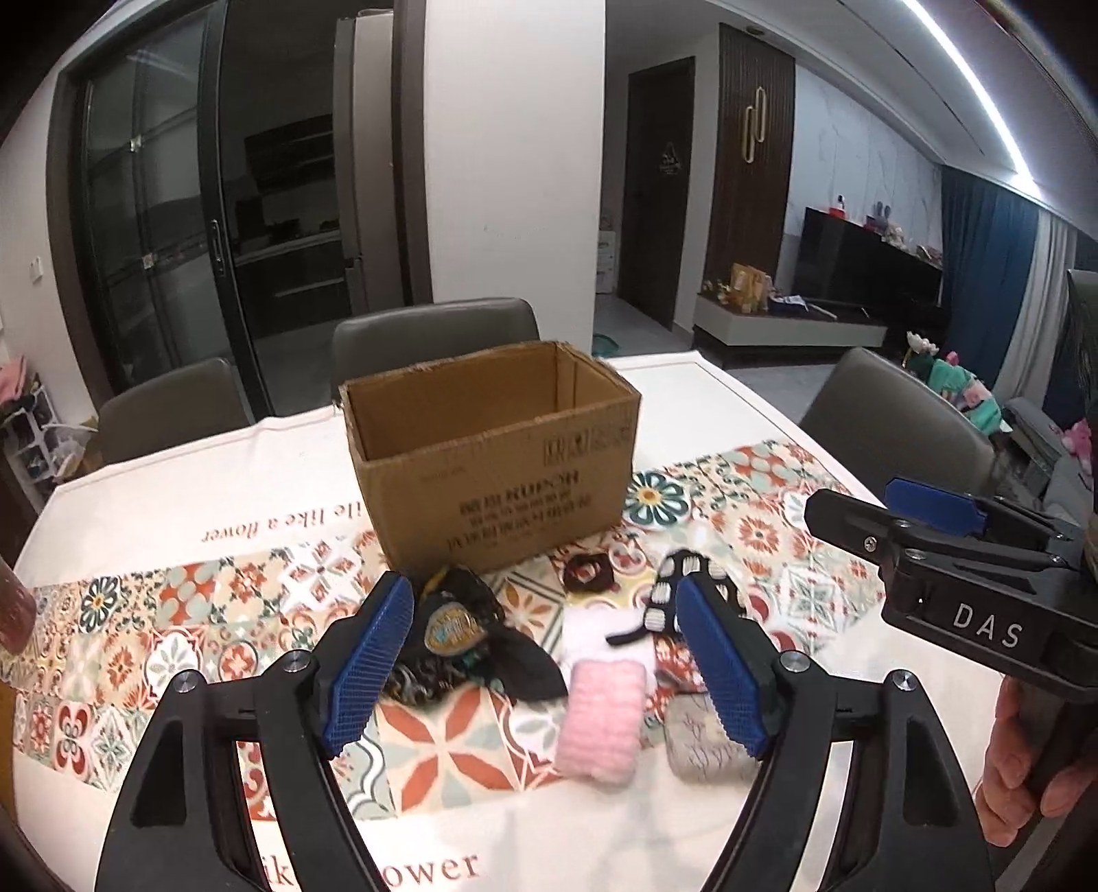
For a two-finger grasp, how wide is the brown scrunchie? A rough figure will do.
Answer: around 5 centimeters
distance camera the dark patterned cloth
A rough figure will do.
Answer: around 27 centimeters
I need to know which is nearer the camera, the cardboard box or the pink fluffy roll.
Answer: the pink fluffy roll
